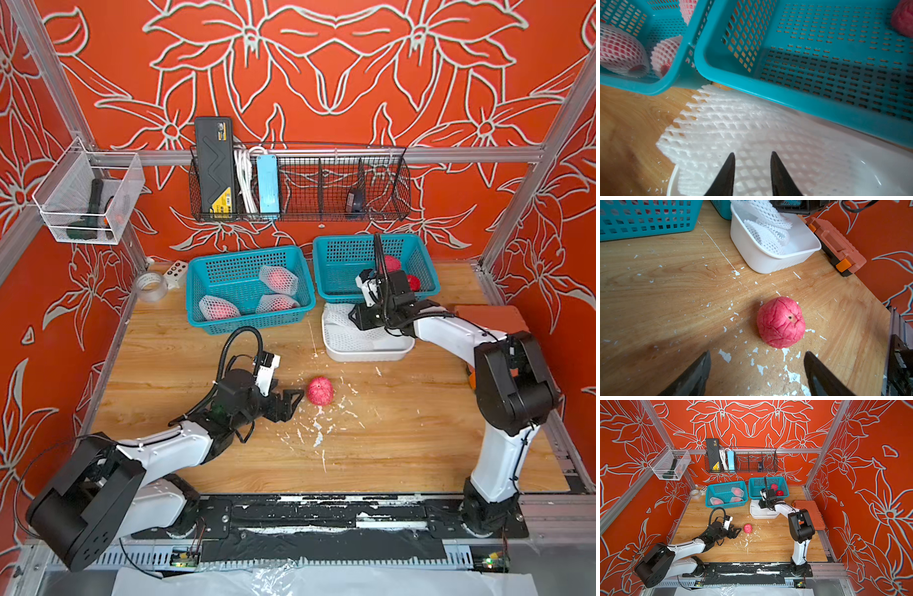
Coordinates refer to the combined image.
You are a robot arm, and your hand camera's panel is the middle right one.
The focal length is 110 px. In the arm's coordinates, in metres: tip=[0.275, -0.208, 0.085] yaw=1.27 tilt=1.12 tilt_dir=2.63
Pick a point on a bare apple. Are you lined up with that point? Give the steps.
Bare apple: at (780, 322)
Where the gripper would land if lowered vertically: (738, 364)
Offset right in the picture ~ 0.036 m
Offset up in the picture ~ 0.039 m
Picture right, in the arm's axes = (cos(yaw), sin(yaw)) = (cos(1.27), sin(1.27)) = (0.296, 0.955)
Picture up, in the arm's axes = (-sin(yaw), cos(yaw)) = (-0.955, 0.296)
Move = offset right * picture right + offset up * picture up = 0.036 * (0.296, 0.955) + 0.039 * (-0.955, 0.296) = (-0.027, 0.046) m
Goal = tip + move = (0.275, -0.208) + (-0.027, 0.046) = (0.248, -0.162) m
Distance to move = sqrt((-0.027)**2 + 0.046**2) = 0.053 m
Lined up (within 0.02 m)? 0.053 >= 0.02, so no
